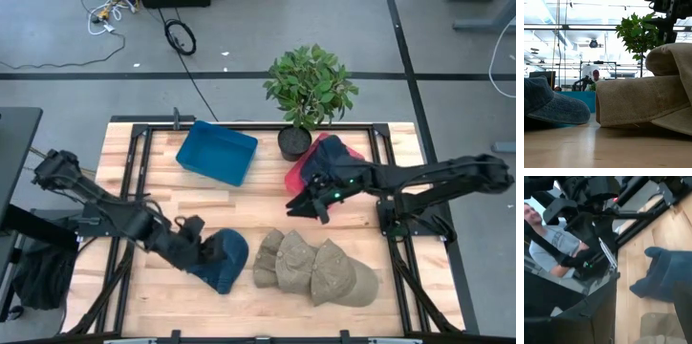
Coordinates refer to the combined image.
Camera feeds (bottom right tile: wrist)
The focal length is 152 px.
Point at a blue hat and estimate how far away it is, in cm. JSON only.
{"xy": [670, 273], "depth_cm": 35.7}
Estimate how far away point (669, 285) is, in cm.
35.6
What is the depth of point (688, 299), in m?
0.082
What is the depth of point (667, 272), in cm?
36.3
